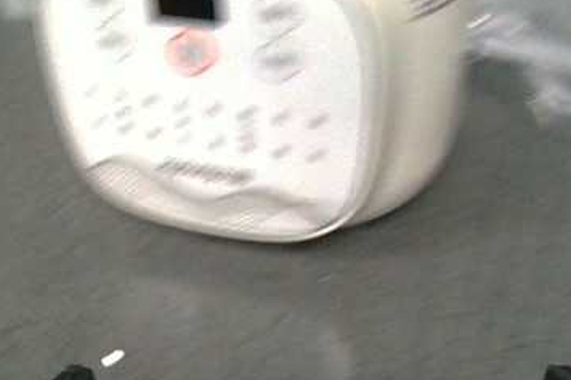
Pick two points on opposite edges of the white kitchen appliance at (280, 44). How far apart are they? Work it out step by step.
Physical size: about 17.9 cm
Endpoints: (39, 44), (464, 44)
Size in the image = 464 - 39 = 425 px
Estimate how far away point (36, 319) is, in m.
0.296
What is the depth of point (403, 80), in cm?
25.0
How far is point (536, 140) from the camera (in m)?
0.368
